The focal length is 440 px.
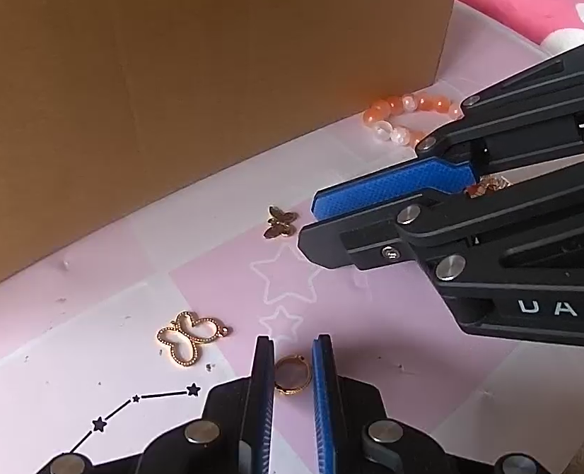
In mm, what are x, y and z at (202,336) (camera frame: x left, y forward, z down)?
(28, 133, 32)

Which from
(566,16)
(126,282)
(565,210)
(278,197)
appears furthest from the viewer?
(566,16)

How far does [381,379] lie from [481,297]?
0.05 metres

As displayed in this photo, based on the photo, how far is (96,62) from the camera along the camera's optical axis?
11.2 cm

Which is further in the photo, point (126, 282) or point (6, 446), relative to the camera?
point (126, 282)

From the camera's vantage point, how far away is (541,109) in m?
0.11

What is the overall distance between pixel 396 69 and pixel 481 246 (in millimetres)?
144

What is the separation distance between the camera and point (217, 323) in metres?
0.14

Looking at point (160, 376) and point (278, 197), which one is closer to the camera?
point (160, 376)

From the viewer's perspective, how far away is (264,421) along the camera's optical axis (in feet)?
0.26

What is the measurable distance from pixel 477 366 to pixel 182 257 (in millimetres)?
108

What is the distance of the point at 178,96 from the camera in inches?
5.51

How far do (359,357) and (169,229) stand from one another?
84mm

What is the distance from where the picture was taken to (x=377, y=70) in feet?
0.64

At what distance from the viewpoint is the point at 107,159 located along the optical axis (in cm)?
13.9

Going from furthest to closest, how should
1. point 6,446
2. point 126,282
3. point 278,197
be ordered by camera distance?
point 278,197
point 126,282
point 6,446

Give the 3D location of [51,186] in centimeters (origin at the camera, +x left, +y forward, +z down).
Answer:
(8.2, 13.1, -1.7)

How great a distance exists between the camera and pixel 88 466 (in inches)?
2.44

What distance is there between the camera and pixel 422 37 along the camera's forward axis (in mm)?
197

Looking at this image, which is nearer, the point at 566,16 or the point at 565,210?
the point at 565,210

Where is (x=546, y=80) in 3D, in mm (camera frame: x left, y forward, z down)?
(-80, 114, -50)

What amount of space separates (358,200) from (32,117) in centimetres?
10.7

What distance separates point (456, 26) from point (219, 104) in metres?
0.23
